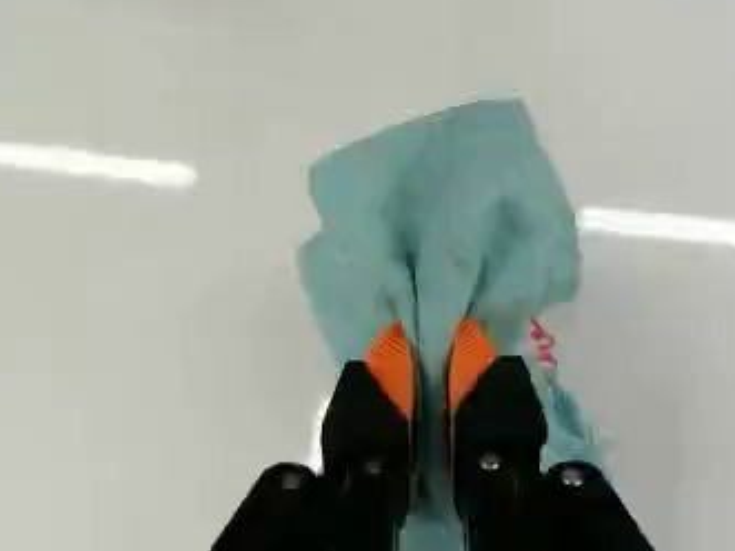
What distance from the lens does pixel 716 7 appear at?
13.23 inches

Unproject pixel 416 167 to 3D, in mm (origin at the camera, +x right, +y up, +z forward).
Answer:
(16, 34, 167)

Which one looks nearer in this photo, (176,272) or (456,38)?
(176,272)

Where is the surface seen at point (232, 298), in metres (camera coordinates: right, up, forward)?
(-0.077, -0.013, 0.316)

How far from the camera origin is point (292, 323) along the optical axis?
0.309m

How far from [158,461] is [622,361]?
0.831 feet

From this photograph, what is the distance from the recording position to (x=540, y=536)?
116mm

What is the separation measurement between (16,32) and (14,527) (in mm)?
312

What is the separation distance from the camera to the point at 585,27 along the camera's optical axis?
34.3 cm

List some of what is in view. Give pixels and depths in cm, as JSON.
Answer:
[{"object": "towel", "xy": [451, 209], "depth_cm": 15.9}]

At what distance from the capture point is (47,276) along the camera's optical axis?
323 mm

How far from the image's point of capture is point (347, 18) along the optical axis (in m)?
0.366

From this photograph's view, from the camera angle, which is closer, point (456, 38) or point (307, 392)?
point (307, 392)

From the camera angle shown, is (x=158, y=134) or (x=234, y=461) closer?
(x=234, y=461)

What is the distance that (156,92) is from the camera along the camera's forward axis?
14.18 inches

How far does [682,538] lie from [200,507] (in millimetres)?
244

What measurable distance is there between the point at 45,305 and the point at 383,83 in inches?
9.44

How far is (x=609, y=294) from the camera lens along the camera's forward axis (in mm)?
294
